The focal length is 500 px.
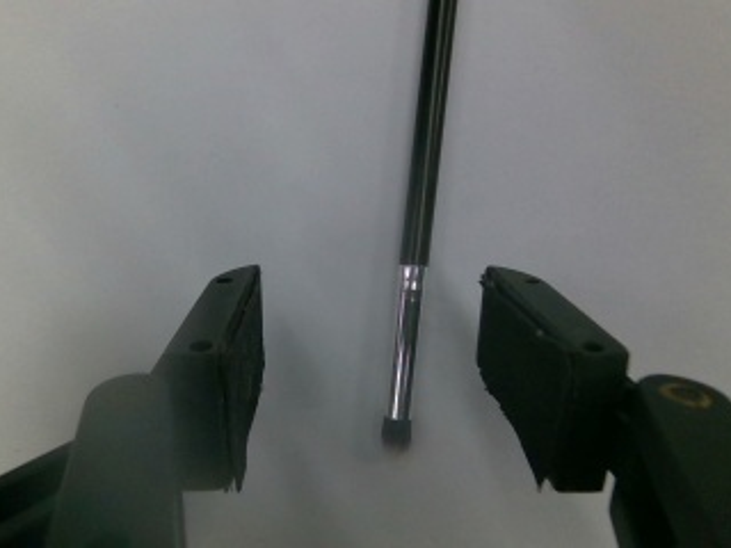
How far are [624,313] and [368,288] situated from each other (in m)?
0.07

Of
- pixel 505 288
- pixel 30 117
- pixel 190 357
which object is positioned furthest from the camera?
pixel 30 117

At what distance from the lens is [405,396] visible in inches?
5.26

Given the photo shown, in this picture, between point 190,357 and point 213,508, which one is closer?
point 190,357

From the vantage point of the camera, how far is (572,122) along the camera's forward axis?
0.14 metres

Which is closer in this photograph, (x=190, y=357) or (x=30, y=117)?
(x=190, y=357)

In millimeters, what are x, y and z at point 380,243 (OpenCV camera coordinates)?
(4, -8, 135)

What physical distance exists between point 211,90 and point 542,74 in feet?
0.29

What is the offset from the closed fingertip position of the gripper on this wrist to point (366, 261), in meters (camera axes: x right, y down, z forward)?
(0.000, -0.010, 0.023)

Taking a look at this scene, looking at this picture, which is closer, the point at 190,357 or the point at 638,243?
the point at 190,357

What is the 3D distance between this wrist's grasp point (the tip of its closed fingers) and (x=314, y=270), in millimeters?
28

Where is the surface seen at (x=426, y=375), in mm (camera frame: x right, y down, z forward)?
(16, 28, 138)

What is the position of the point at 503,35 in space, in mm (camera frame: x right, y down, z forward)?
(36, -63, 133)

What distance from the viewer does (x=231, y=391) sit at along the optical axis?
0.234ft

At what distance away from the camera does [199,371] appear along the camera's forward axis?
0.220ft

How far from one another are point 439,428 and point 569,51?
10.6 centimetres

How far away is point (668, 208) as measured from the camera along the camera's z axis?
13.6 centimetres

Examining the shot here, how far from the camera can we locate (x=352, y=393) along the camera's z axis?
0.14 m

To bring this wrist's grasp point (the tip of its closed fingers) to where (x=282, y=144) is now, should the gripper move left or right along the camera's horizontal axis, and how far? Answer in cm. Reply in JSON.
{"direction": "left", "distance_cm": 2.3}

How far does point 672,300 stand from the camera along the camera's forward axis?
138 mm

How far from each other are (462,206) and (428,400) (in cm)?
5.4

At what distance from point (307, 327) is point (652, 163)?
0.332 feet

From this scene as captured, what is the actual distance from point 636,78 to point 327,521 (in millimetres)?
146

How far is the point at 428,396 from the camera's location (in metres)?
0.14

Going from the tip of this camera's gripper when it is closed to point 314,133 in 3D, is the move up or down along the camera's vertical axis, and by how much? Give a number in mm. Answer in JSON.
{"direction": "up", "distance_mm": 44}

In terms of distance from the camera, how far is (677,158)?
0.445ft

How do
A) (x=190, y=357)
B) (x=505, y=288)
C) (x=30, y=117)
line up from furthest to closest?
(x=30, y=117) > (x=505, y=288) > (x=190, y=357)
